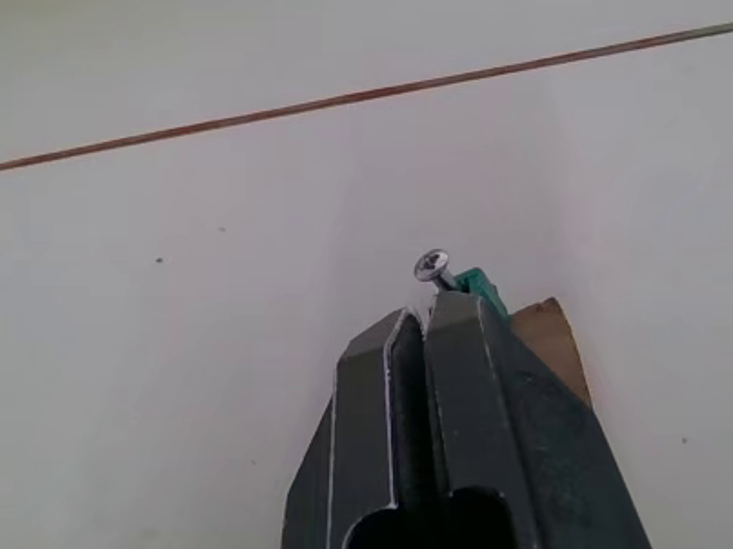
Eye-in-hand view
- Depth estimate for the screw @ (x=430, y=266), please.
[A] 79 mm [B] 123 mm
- [B] 123 mm
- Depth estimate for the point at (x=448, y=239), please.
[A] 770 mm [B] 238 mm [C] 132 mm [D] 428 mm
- [C] 132 mm
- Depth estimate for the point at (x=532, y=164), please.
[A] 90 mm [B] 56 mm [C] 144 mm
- [C] 144 mm
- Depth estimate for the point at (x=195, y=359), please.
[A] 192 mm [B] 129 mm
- [B] 129 mm
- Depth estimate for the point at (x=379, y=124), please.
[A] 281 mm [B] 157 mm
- [B] 157 mm
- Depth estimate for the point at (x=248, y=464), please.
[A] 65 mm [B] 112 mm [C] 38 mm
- [B] 112 mm
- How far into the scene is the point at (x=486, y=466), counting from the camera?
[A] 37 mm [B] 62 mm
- [B] 62 mm
